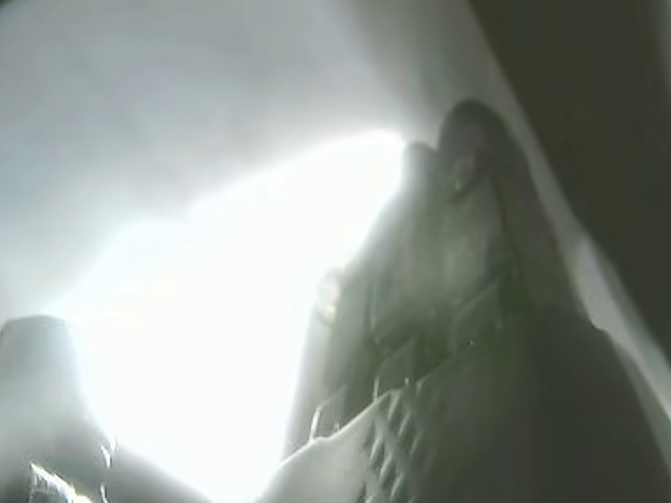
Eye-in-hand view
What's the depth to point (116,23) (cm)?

37.8 centimeters.

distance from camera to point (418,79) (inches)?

14.8 inches.

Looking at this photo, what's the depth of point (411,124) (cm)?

37.5 centimeters.

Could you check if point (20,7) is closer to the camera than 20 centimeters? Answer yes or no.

No.

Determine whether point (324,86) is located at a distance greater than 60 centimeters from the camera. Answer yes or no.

No.

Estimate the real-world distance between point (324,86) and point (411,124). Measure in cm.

5.9 centimeters.

